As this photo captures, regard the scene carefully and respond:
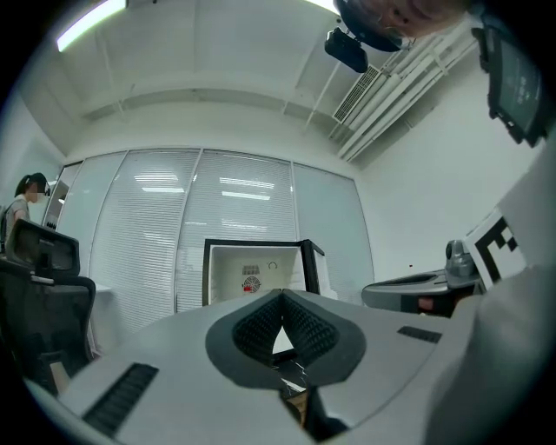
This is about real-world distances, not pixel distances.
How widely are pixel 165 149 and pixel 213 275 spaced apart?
1715 millimetres

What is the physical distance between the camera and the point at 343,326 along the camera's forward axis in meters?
0.051

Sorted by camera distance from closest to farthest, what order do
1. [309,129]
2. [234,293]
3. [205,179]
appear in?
[234,293]
[205,179]
[309,129]

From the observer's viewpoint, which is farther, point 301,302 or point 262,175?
point 262,175

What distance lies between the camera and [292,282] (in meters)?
0.607

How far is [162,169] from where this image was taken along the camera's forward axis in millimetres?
1090

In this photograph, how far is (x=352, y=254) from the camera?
1429 millimetres

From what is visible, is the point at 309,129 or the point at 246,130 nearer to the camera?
the point at 246,130

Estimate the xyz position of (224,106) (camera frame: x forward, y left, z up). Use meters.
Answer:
(1.584, 0.871, 1.857)

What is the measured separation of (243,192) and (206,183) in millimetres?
394

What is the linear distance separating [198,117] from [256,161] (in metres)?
1.180

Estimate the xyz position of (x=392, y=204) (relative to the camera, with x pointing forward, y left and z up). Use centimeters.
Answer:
(143.1, -150.5, 25.0)

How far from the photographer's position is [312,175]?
1618mm

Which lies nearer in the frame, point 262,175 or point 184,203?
point 184,203

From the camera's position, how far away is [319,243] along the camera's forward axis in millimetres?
1342

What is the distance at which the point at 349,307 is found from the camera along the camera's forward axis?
0.231 feet

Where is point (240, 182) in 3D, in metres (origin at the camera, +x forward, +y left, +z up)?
(1.302, 0.408, 0.421)

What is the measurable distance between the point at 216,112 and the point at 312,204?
1950 mm

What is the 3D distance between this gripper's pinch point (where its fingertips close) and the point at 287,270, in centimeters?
58.9

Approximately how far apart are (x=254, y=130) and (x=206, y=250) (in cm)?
178.1

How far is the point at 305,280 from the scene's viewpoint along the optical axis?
1.750 ft

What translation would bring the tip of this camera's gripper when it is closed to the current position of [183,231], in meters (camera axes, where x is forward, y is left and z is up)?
(0.896, 0.850, -0.019)

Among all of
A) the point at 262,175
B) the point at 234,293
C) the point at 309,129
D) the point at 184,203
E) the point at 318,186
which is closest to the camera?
the point at 234,293

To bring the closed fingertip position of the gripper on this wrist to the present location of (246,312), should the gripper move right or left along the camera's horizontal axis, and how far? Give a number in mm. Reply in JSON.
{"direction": "left", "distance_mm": 28}

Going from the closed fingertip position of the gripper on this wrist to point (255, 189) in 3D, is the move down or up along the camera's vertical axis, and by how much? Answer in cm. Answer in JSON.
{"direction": "up", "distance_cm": 41.2}

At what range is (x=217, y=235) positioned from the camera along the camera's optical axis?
42.87 inches

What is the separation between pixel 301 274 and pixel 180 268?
3.310 ft
